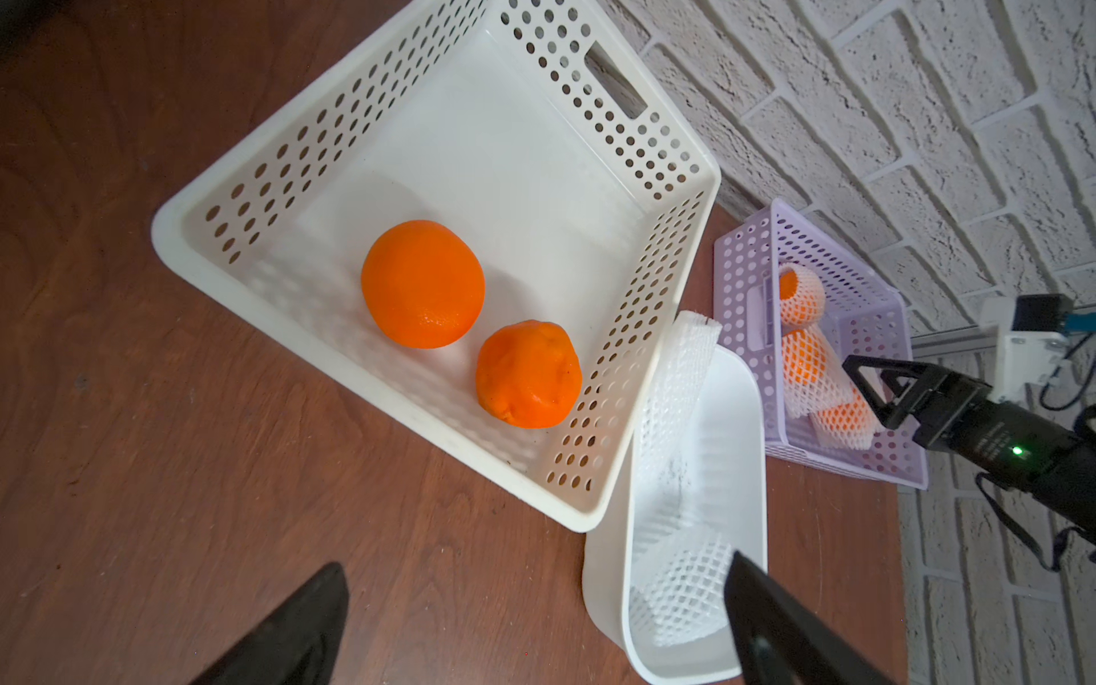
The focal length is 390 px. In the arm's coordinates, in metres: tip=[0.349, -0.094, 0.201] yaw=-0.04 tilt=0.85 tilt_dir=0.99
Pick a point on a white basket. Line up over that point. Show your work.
White basket: pixel (451, 127)
Going straight down, the gripper lands at: (391, 496)
Offset right in the picture ≈ 0.023 m
Offset up in the picture ≈ 0.276 m
Picture right, in the arm's axes = (cos(yaw), sin(yaw)) = (cos(-0.04), sin(-0.04)) = (0.999, -0.040)
Picture up, in the arm's axes = (-sin(yaw), cos(yaw)) = (0.040, 0.999)
Move = offset right · picture right + offset up · picture up = 0.023 · (0.999, -0.040) + 0.276 · (0.040, 0.999) = (0.034, 0.275) m
Target = tip + move = (0.349, -0.094) + (0.034, 0.275) = (0.383, 0.181) m
Length of the move = √(0.034² + 0.275²) = 0.277 m
Lined up to begin with (within 0.02 m)? 0.277 ≥ 0.02, so no
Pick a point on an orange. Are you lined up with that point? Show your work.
Orange: pixel (424, 286)
Going straight down, the gripper lands at: (391, 496)
Offset right in the picture ≈ -0.002 m
Offset up in the picture ≈ 0.119 m
Picture right, in the arm's axes = (cos(yaw), sin(yaw)) = (cos(-0.04), sin(-0.04)) = (0.999, -0.040)
Picture up, in the arm's axes = (-sin(yaw), cos(yaw)) = (0.040, 0.999)
Move = offset right · picture right + offset up · picture up = -0.002 · (0.999, -0.040) + 0.119 · (0.040, 0.999) = (0.003, 0.119) m
Target = tip + move = (0.349, -0.094) + (0.003, 0.119) = (0.352, 0.025) m
Length of the move = √(0.003² + 0.119²) = 0.119 m
Lined up (within 0.02 m)? 0.119 ≥ 0.02, so no
